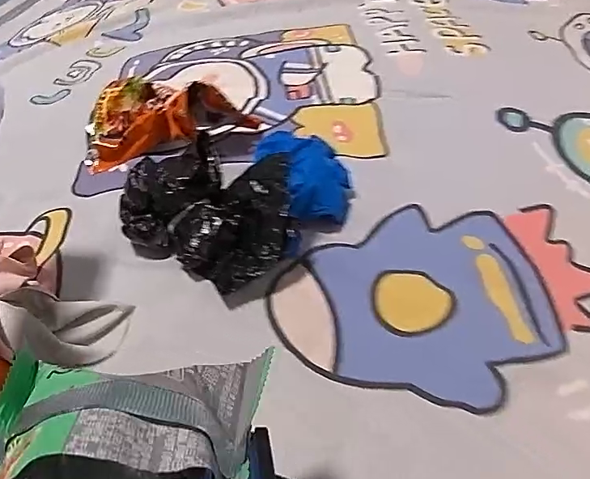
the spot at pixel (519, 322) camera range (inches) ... 10
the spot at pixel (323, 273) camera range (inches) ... 11
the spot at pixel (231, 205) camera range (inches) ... 11
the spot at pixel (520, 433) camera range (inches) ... 8
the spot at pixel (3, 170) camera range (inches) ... 16
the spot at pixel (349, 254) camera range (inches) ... 12
